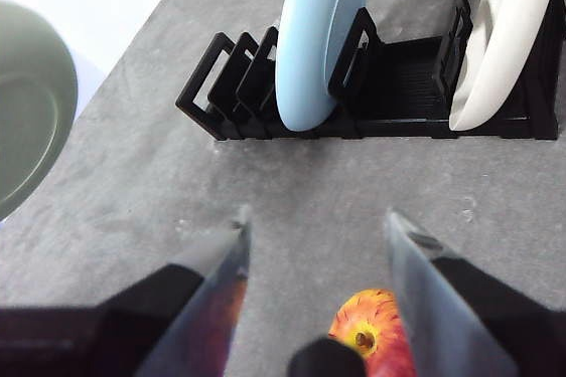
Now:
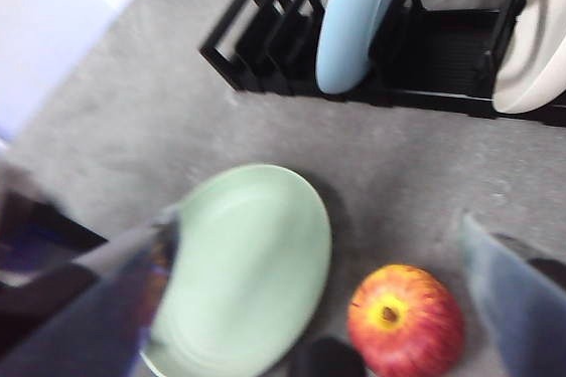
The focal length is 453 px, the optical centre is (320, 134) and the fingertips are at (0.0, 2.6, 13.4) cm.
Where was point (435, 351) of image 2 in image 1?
[408, 371]
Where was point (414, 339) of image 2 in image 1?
[387, 362]
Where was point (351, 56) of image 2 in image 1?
[310, 94]
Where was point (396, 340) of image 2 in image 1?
[371, 365]
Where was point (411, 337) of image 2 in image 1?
[384, 360]
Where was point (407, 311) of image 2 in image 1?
[379, 334]
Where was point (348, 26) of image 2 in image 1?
[301, 66]
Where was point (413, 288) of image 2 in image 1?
[382, 310]
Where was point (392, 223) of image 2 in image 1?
[370, 252]
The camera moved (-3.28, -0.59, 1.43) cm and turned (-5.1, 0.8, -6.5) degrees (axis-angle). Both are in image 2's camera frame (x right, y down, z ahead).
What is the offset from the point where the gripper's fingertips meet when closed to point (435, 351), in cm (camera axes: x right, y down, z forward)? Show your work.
In image 1: (408, 371)
Lens distortion: small
Corrected for the turn = (408, 371) rotated by (5.1, -0.8, 6.5) degrees = (374, 329)
Disparity in x = 374 - 435 = -61 px
Pixels from centre = 374 - 320 = 54 px
Depth = (focal length * move right - pixels from centre * move ahead) / disparity = (453 * (-3.28) - 54 * 1.43) / (-61) = (-1485.84 - 77.22) / (-61) = -1563.06 / (-61) = 25.6 cm
Right of the camera = (x - centre x) * depth / focal length = (435 - 320) * 25.6 / 453 = 6.5 cm
Down from the camera = (y - centre y) * depth / focal length = (351 - 134) * 25.6 / 453 = 12.3 cm
Offset = (right, down, depth) - fingertips = (6.5, 12.3, 25.6) - (0.0, 2.6, 13.4) = (6.5, 9.7, 12.2) cm
Between the fingers? no
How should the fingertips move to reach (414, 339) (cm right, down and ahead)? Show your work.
In image 1: (387, 362)
Lens distortion: small
Corrected for the turn = (387, 362) rotated by (5.1, -0.8, 6.5) degrees = (355, 319)
Disparity in x = 355 - 414 = -59 px
Pixels from centre = 355 - 320 = 35 px
Depth = (focal length * move right - pixels from centre * move ahead) / disparity = (453 * (-3.28) - 35 * 1.43) / (-59) = (-1485.84 - 50.05) / (-59) = -1535.89 / (-59) = 26.0 cm
Right of the camera = (x - centre x) * depth / focal length = (414 - 320) * 26.0 / 453 = 5.4 cm
Down from the camera = (y - centre y) * depth / focal length = (339 - 134) * 26.0 / 453 = 11.8 cm
Offset = (right, down, depth) - fingertips = (5.4, 11.8, 26.0) - (0.0, 2.6, 13.4) = (5.4, 9.2, 12.6) cm
Between the fingers? no
